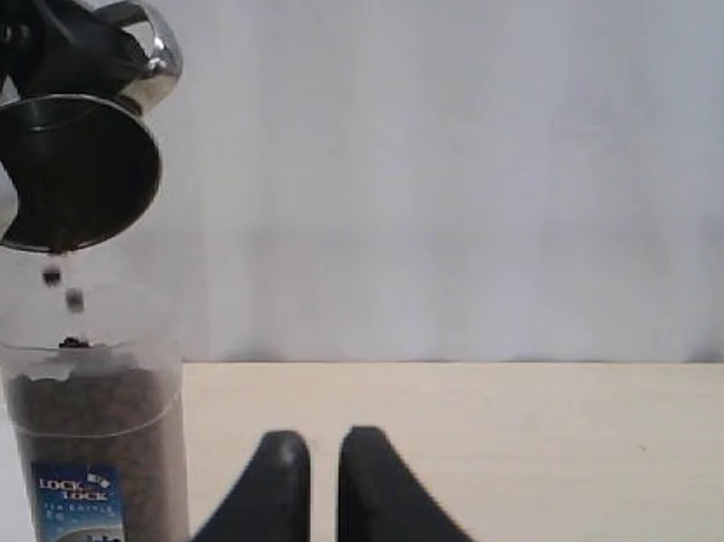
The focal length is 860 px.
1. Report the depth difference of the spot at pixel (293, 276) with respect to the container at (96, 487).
About 0.355 m.
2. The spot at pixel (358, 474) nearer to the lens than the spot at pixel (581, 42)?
Yes.
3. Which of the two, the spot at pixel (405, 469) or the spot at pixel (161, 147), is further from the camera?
The spot at pixel (161, 147).
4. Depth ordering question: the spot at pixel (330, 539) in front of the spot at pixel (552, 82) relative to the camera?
Yes.
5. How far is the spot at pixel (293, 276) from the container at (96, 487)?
About 0.370 m.
